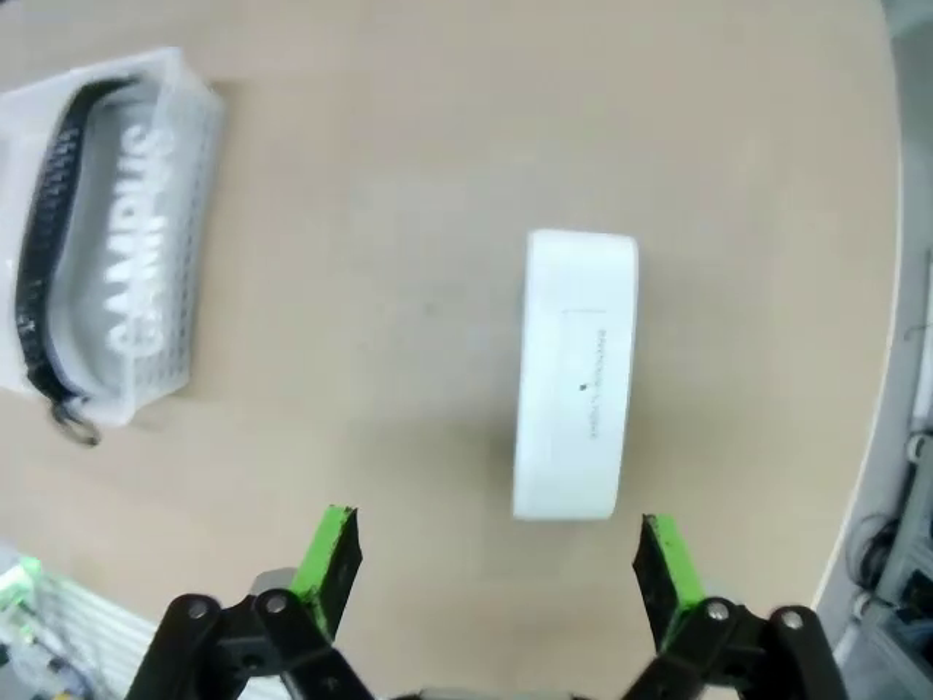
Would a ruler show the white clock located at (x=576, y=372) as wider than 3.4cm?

Yes

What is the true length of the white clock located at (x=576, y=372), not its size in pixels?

13.6cm

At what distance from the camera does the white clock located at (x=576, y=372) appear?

23.3cm

